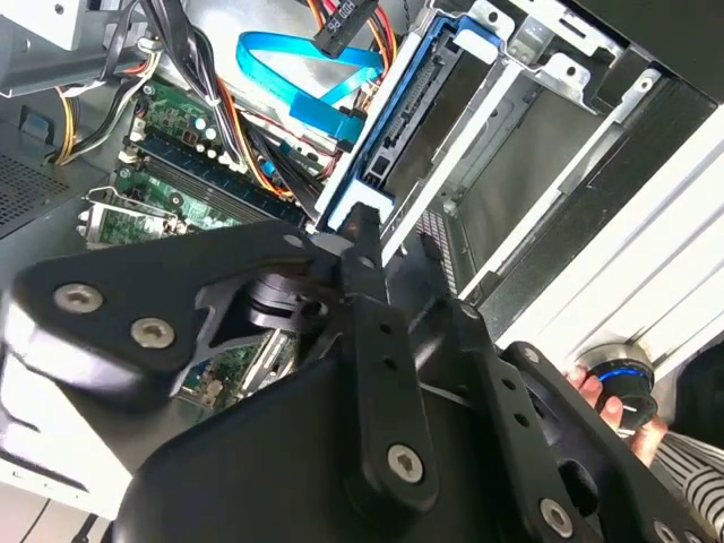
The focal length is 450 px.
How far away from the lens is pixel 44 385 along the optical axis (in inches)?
2.45

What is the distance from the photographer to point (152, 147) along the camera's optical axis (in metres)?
0.315

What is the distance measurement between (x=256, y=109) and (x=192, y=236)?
0.235 metres

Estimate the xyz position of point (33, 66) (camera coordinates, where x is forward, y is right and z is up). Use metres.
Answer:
(0.208, -0.153, 0.096)

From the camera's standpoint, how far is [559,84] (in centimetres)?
17.7

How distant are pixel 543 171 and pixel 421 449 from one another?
208 millimetres

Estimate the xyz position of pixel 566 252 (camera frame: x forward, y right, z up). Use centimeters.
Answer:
(18.7, 8.6, 0.7)

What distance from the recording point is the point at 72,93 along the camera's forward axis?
0.826 feet

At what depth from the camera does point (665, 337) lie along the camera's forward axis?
413 millimetres

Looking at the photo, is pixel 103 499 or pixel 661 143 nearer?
pixel 103 499

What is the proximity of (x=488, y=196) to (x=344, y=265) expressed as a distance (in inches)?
8.68

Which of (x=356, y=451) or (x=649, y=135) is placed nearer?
(x=356, y=451)

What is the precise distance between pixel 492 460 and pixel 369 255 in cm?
6.1

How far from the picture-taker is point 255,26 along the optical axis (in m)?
0.310

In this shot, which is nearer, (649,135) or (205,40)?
(649,135)

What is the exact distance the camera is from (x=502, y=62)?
0.171m

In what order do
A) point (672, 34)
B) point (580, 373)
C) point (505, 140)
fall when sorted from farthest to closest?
point (580, 373) → point (505, 140) → point (672, 34)

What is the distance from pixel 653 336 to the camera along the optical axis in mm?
414

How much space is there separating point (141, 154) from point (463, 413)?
32.9 centimetres

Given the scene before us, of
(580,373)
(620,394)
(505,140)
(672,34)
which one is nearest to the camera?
(672,34)

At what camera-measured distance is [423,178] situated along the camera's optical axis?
198mm

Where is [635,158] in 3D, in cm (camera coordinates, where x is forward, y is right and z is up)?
(16.5, 10.2, 4.1)

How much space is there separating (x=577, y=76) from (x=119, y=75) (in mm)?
305
